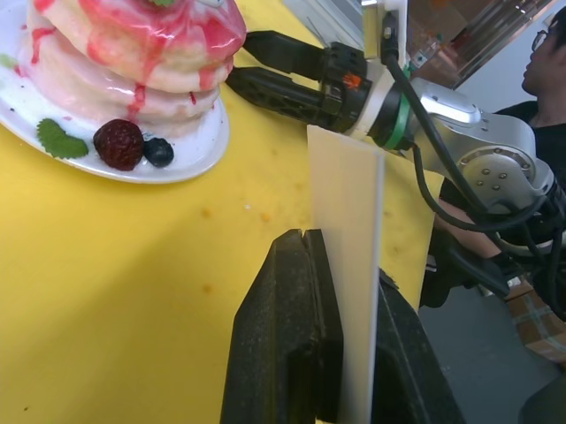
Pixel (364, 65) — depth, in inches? Roughly 9.8 inches.
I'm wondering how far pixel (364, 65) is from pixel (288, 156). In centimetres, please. Roughly 9.3 centimetres.
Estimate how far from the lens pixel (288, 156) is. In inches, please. Roughly 8.8 inches.
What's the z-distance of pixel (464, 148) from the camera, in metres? Roughly 0.248 metres.
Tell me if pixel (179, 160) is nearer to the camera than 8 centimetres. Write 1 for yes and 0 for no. 0
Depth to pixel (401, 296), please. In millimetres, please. Roughly 69 millimetres.
